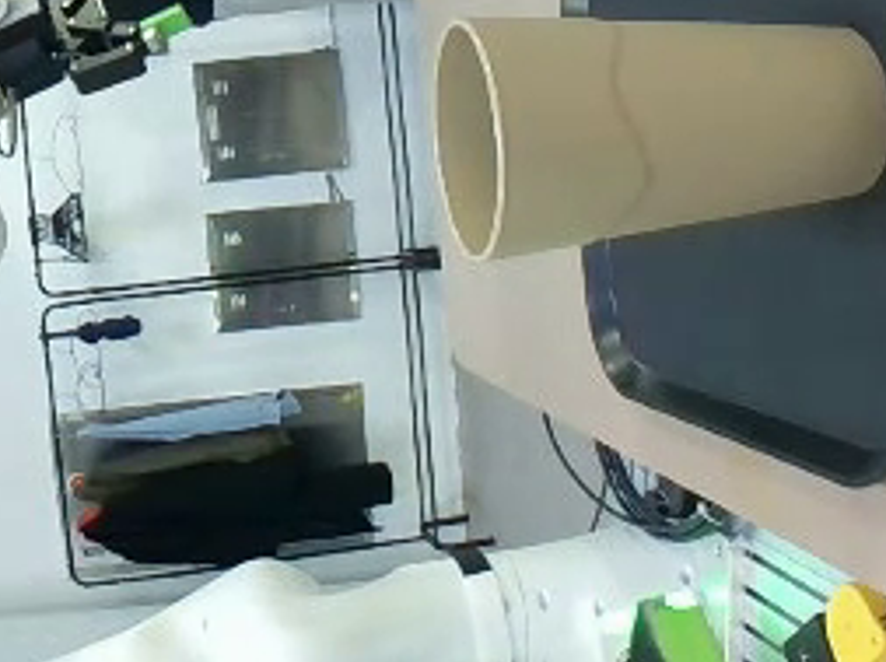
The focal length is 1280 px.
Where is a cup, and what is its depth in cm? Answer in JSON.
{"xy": [583, 127], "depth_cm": 40.4}
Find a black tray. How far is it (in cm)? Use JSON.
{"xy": [779, 327], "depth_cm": 53.3}
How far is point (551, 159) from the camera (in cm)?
40.4
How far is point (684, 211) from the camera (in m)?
0.433
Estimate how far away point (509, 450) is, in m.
3.838
